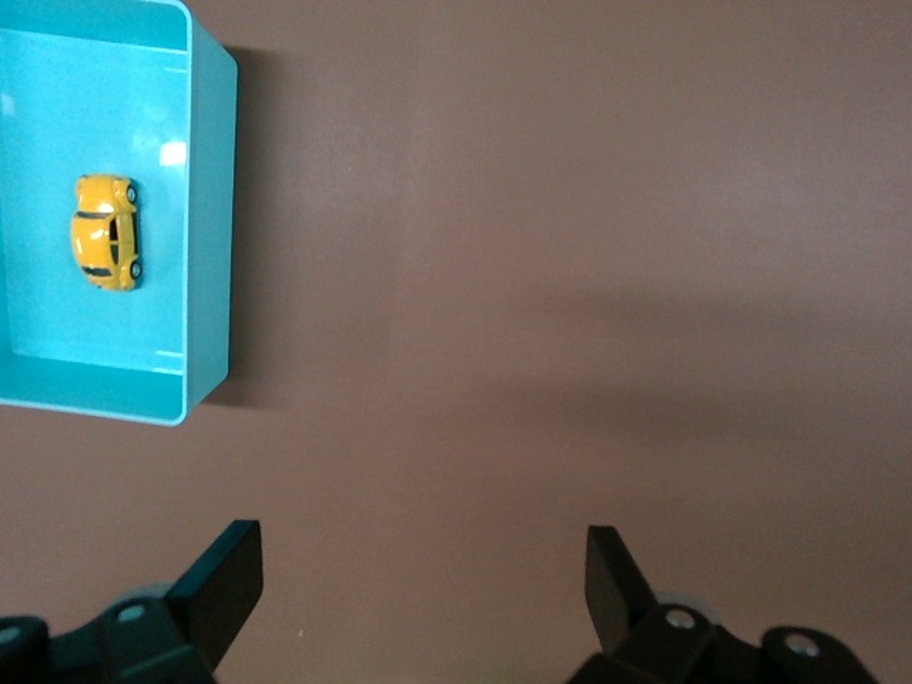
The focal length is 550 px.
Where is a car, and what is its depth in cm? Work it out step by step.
Location: (107, 230)
Opposite edges: (104, 174), (104, 288)
Span in the image = 288 − 174 = 114 px
Physical span ≈ 10.2 cm
Depth = focal length × physical span ÷ span in the image = 550 × 10.2 ÷ 114 = 49.2 cm
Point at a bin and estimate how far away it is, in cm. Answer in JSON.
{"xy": [210, 215], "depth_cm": 46.2}
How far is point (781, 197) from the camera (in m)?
0.50
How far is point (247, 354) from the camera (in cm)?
54.1
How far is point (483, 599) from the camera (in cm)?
59.3
